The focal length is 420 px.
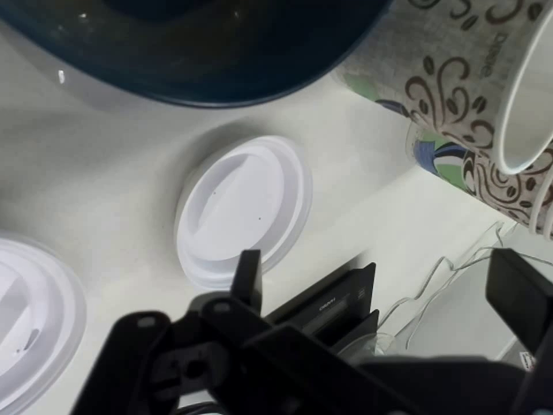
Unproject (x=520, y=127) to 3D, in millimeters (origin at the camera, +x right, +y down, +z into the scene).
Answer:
(129, -42, 218)

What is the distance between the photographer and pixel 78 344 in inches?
7.63

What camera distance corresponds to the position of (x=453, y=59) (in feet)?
0.577

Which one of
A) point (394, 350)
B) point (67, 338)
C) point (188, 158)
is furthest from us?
point (394, 350)

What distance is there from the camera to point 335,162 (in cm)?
29.1

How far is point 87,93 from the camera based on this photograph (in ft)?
0.569

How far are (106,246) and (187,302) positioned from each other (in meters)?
0.071

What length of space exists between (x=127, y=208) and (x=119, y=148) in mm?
31

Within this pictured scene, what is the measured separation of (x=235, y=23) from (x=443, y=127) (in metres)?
0.106

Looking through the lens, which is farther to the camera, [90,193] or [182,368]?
[90,193]

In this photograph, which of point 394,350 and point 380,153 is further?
point 394,350

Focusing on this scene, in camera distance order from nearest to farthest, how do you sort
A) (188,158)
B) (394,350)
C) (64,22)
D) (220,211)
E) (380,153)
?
(64,22) < (188,158) < (220,211) < (380,153) < (394,350)

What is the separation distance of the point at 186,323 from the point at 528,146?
0.193 m

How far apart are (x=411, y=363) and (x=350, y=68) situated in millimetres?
177

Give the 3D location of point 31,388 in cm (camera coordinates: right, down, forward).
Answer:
(-10.8, 8.0, 19.3)

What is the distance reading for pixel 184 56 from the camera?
163 mm

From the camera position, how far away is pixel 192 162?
0.219 metres

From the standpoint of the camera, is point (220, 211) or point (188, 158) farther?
point (220, 211)

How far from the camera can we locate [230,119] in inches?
8.71

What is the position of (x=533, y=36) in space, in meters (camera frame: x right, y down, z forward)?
(0.094, -0.062, 0.150)

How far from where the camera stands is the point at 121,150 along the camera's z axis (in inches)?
7.58

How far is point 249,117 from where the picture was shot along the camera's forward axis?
0.229 metres

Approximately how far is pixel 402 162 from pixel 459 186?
0.051m
